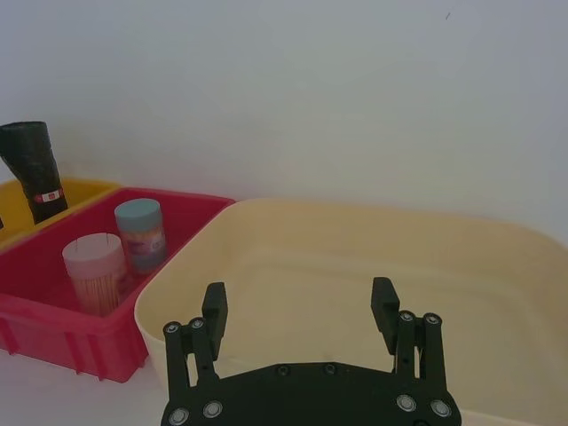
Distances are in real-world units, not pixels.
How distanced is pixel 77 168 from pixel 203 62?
273mm

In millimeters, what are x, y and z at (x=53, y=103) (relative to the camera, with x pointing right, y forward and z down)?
(-321, 487, -155)

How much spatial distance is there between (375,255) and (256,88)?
238 millimetres

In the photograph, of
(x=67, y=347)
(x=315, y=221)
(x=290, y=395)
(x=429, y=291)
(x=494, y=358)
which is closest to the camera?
(x=290, y=395)

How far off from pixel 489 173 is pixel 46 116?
0.586m

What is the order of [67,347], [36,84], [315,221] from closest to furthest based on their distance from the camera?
1. [67,347]
2. [315,221]
3. [36,84]

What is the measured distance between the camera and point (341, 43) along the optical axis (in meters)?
0.358

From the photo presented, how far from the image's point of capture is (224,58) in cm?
39.5

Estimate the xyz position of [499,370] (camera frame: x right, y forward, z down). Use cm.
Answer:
(18.3, 29.2, 13.3)

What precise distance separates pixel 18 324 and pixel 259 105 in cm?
31.3

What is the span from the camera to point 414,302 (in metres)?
0.360

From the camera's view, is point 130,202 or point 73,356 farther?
point 130,202

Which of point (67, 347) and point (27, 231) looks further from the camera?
point (27, 231)

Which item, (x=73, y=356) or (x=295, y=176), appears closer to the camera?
(x=73, y=356)

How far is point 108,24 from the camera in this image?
16.31 inches

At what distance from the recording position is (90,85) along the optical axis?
45.7 cm

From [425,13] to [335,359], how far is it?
1.083 feet

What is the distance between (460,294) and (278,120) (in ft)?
0.908

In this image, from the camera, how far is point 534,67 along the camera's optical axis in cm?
32.4

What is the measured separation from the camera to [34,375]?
295mm

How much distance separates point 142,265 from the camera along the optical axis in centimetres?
40.5

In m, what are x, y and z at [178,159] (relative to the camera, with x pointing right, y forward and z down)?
(-0.139, 0.470, -0.073)

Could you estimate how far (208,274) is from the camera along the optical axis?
1.220 feet
